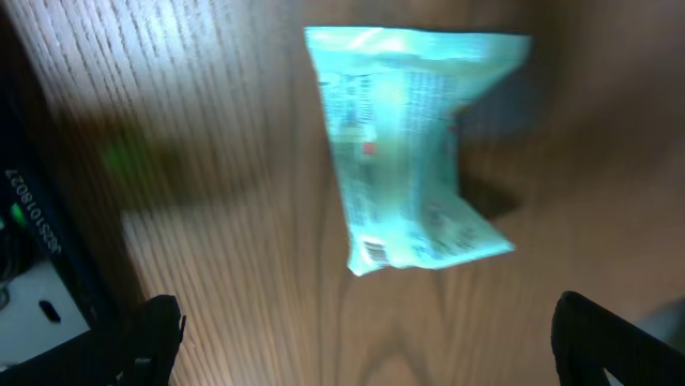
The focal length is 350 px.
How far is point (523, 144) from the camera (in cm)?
18.3
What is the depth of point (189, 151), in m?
0.17
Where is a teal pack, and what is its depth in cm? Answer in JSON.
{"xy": [412, 150], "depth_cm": 13.5}
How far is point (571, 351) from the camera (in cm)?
8.5
